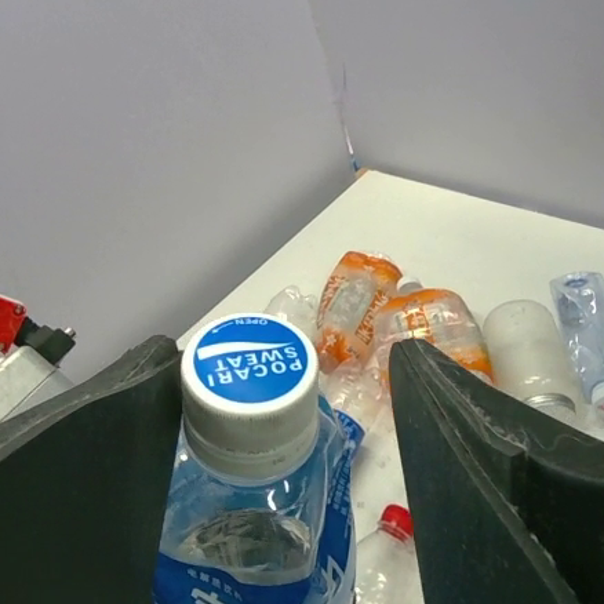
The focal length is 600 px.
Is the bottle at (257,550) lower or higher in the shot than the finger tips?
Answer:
lower
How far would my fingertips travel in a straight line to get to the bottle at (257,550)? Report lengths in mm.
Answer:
47
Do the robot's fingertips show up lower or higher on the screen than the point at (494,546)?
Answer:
higher
